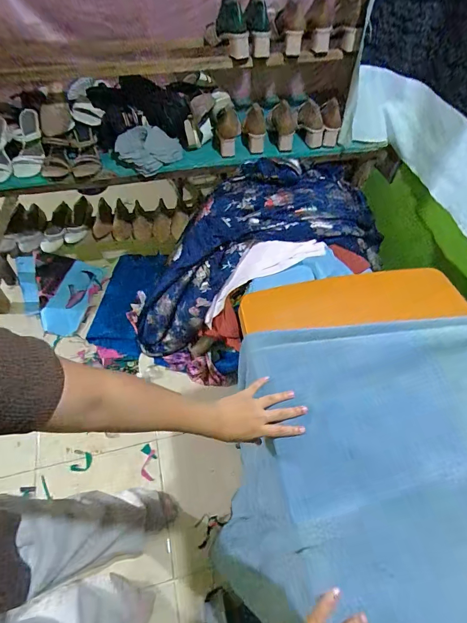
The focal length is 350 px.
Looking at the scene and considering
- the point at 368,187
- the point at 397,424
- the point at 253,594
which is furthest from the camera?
the point at 368,187

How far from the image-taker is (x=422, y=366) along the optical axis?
625 millimetres

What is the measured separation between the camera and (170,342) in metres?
1.335

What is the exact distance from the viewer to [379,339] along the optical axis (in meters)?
0.648

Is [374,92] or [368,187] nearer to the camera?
[374,92]

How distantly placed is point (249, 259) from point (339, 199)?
0.346 meters

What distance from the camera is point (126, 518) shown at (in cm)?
94.5

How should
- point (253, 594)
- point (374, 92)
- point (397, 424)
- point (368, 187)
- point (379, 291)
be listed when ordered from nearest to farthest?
point (397, 424)
point (379, 291)
point (253, 594)
point (374, 92)
point (368, 187)

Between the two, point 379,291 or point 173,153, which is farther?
point 173,153

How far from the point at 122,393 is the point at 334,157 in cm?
112.4

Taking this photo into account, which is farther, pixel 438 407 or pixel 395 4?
pixel 395 4

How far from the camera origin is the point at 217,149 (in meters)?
1.206

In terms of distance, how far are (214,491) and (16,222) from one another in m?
1.285

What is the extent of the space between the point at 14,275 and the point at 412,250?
1632mm

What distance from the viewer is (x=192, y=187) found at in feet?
6.168

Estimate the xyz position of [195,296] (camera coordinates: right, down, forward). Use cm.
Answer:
(-12.6, -4.9, 115.0)

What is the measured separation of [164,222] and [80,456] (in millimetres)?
934

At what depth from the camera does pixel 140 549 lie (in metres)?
1.015

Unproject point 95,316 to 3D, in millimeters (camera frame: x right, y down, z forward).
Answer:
(-597, 20, 1510)

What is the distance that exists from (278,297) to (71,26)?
42.79 inches

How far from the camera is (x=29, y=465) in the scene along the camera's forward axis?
111.7 cm

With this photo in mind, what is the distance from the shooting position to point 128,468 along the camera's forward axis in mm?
1164

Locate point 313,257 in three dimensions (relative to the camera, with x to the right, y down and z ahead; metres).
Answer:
(0.201, -0.137, 0.886)
